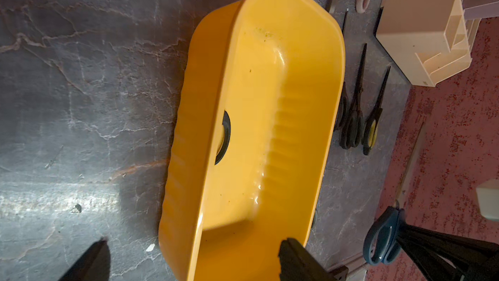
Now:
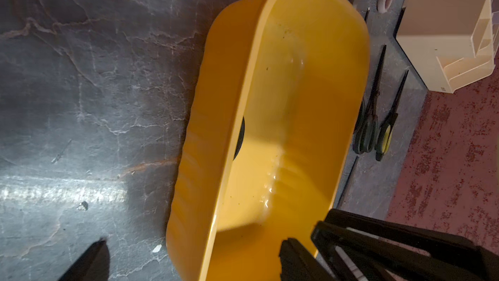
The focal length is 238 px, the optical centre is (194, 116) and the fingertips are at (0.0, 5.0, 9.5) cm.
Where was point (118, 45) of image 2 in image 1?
[105, 55]
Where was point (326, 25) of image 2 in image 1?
[302, 28]
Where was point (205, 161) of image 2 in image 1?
[190, 161]
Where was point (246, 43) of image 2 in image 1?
[223, 48]
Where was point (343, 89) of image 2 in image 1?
[321, 87]
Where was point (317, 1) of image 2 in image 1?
[291, 7]
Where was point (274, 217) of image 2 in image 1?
[264, 213]
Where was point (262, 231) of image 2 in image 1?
[253, 227]
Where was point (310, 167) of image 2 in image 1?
[296, 163]
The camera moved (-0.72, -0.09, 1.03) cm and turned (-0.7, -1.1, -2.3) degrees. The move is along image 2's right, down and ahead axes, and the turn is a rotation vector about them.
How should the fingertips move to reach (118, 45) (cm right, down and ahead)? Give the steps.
In image 1: (105, 55)
Lens distortion: small
With the camera's turn undone = (105, 55) rotated by (0.7, 1.1, 2.3) degrees = (112, 49)
Parallax in x = 112 - 118 = -6 px, too small to triangulate
Estimated depth ≈ 15.3 cm
Right of the camera ≈ -4.9 cm
Down from the camera ≈ -4.2 cm
Offset = (right, down, depth) - fingertips = (-4.9, -4.2, 15.3) - (0.0, 5.0, 9.5) = (-4.9, -9.2, 5.8) cm
Between the fingers? no
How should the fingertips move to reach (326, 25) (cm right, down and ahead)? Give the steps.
In image 1: (302, 28)
Lens distortion: small
With the camera's turn undone = (302, 28) rotated by (0.7, 1.1, 2.3) degrees = (312, 28)
Parallax in x = 312 - 326 = -14 px
Pixels from centre = 312 - 194 = 118 px
Depth = (focal length · move right - pixels from centre · move ahead) / parallax = (238 · (-0.72) - 118 · 1.03) / (-14) = (-171.36 - 121.54) / (-14) = -292.9 / (-14) = 20.9 cm
Right of the camera ≈ 11.6 cm
Down from the camera ≈ -7.4 cm
Offset = (right, down, depth) - fingertips = (11.6, -7.4, 20.9) - (0.0, 5.0, 9.5) = (11.6, -12.4, 11.4) cm
Between the fingers? no
